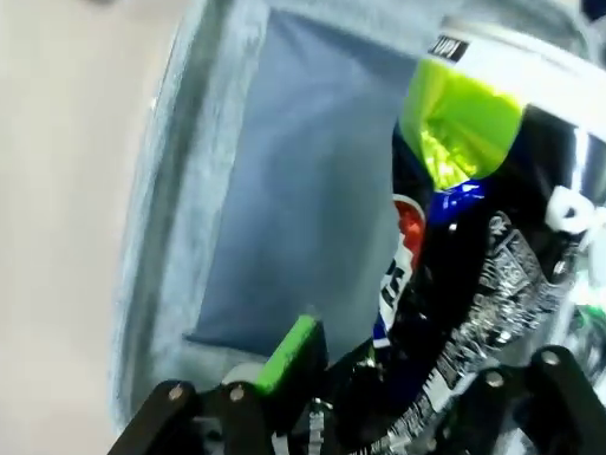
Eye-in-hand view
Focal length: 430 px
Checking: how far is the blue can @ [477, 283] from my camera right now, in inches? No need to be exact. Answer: It's roughly 4 in from the lens.
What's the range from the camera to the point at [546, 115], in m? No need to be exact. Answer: About 0.08 m from the camera.
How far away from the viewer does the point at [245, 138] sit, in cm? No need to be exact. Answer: I'd estimate 25 cm.
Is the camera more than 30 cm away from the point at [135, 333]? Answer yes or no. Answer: no
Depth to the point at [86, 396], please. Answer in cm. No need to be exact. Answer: Approximately 25 cm.
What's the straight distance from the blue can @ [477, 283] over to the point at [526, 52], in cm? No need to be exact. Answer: About 6 cm apart.
